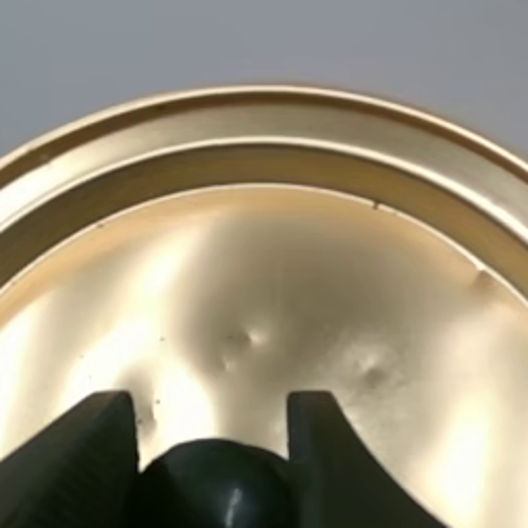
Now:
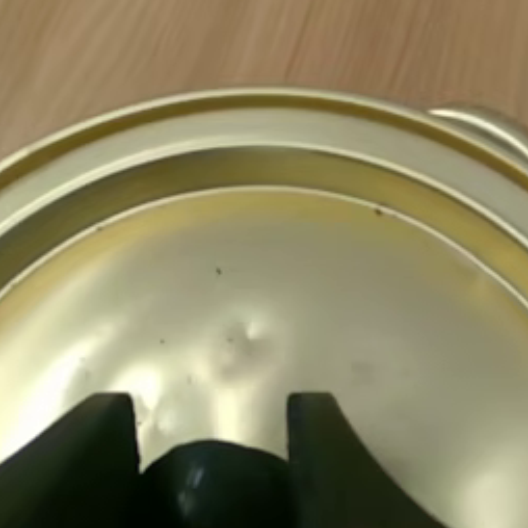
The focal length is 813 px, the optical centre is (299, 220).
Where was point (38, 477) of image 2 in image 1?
on the gripper
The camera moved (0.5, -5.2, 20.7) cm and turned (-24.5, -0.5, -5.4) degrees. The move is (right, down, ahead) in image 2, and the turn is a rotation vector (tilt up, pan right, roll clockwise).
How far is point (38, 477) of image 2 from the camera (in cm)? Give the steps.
Match in image 1: it moves with the camera, so can't triangulate
Estimated depth ≈ 9.5 cm
